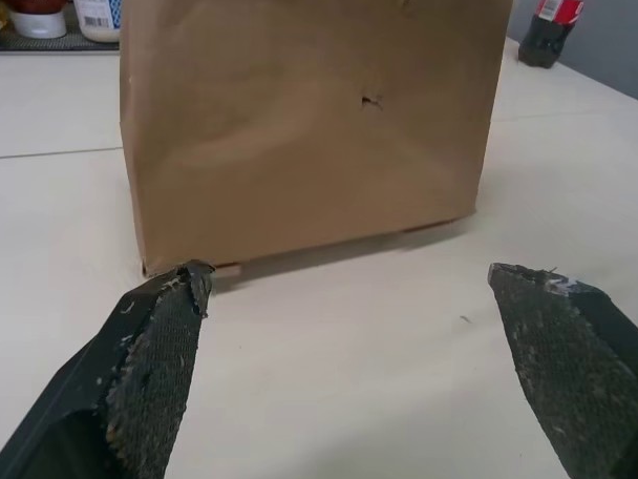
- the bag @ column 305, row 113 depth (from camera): 19.7 cm
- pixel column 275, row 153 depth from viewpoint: 20.0 cm
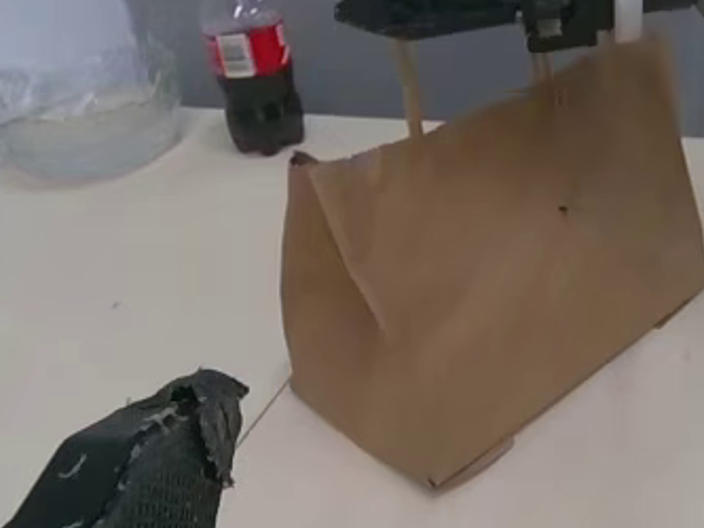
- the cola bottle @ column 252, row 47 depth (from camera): 63.0 cm
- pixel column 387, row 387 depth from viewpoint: 33.8 cm
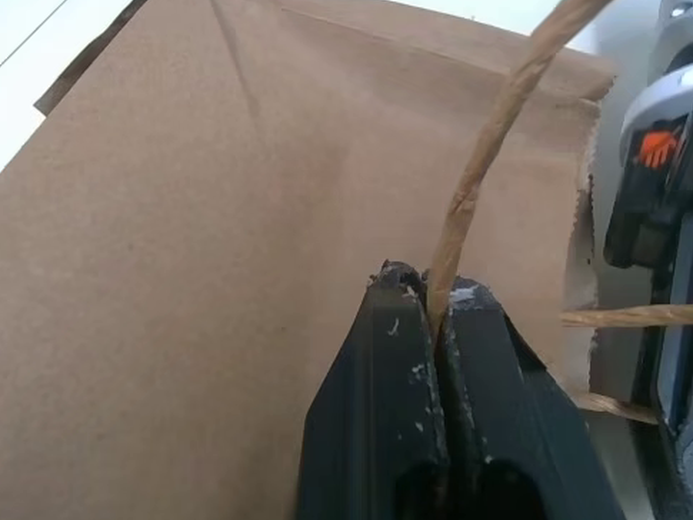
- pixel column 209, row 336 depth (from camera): 10.9 cm
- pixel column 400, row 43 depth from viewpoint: 15.8 cm
